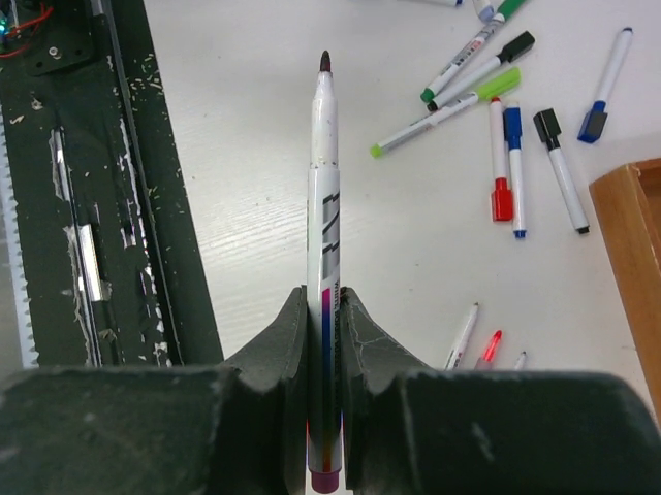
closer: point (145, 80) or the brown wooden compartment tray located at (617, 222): the brown wooden compartment tray located at (617, 222)
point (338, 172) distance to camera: 0.119 meters
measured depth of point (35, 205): 0.359 meters
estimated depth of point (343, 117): 0.349 meters
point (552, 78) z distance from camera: 0.336 meters
